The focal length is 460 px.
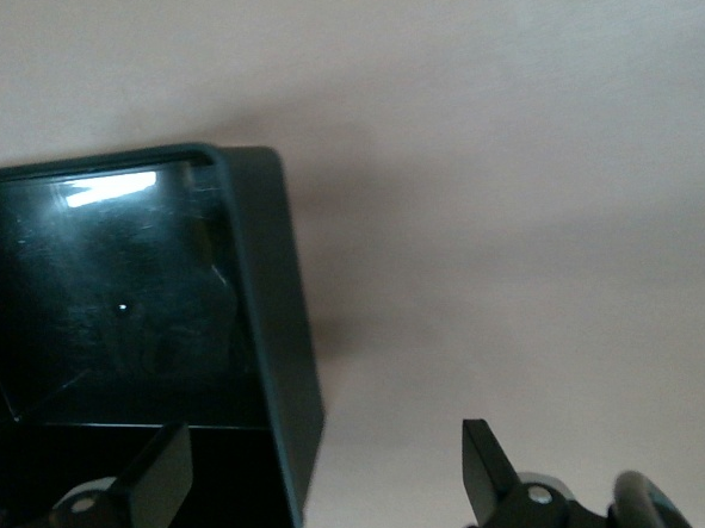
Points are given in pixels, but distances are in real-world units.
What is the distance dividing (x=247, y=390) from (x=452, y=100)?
24.8 cm

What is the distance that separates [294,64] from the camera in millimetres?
278

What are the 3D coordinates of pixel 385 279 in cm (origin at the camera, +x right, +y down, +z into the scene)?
(2.3, 1.0, 31.2)

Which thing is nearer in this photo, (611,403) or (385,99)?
(385,99)

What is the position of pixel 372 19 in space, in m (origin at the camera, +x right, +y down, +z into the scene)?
(0.012, -0.140, 0.262)

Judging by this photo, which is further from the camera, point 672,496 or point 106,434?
point 106,434

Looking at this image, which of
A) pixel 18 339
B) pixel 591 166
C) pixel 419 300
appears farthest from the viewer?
pixel 18 339

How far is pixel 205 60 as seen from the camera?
0.287m

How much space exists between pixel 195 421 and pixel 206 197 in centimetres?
18.2

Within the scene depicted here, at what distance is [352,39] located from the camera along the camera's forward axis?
268 millimetres

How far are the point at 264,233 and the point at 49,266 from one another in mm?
210

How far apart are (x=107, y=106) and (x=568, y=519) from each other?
33.9 centimetres

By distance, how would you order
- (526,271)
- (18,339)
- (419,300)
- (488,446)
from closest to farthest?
(488,446), (526,271), (419,300), (18,339)

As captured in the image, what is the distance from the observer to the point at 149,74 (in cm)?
29.7

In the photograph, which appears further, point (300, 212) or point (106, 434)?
point (106, 434)

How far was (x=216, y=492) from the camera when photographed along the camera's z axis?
31.6 centimetres

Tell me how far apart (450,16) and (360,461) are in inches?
12.58

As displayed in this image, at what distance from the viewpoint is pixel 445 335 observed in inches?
12.48

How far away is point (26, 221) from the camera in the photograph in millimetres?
333

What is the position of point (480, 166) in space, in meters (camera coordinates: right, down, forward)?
(0.077, -0.059, 0.277)

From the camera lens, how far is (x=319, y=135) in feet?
0.948

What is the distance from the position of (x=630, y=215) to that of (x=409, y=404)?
0.636 feet

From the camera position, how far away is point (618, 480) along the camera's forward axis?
0.393 feet
